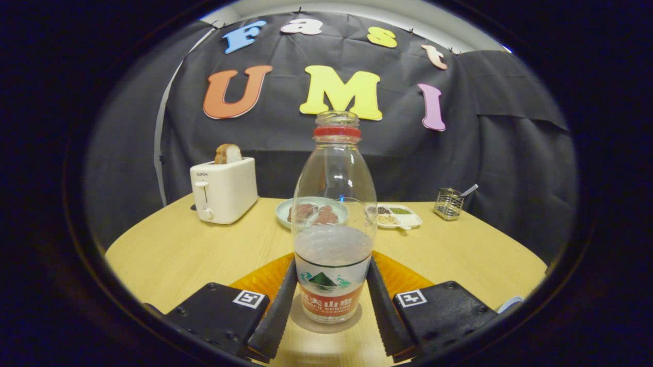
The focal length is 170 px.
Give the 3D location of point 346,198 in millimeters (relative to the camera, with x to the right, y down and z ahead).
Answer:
(12, 10, 99)

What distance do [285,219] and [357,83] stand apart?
0.641m

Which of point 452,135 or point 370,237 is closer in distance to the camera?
point 370,237

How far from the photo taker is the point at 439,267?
22.4 cm

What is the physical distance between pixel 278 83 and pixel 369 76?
37.7cm

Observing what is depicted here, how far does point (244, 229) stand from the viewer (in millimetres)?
360

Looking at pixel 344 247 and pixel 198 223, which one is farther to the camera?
pixel 198 223

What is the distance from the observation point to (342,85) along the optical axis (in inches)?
22.33

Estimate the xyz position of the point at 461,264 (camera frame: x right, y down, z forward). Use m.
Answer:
(0.271, 0.183, 0.217)

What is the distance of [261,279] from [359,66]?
826 mm

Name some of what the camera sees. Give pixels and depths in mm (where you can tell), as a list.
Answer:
- wire holder [449,203]
- orange mat [259,279]: 90 mm
- white toaster [224,190]: 351 mm
- wooden table [171,251]
- round coaster [326,324]
- plate [284,210]: 464 mm

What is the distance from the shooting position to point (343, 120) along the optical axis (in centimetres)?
10.3

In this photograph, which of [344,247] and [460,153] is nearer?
[344,247]

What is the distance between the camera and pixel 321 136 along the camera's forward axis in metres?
0.105

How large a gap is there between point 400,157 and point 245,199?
610 mm

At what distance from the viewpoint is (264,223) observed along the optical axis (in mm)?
404

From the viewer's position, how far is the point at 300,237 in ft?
0.339

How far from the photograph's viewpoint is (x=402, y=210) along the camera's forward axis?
1.644 ft
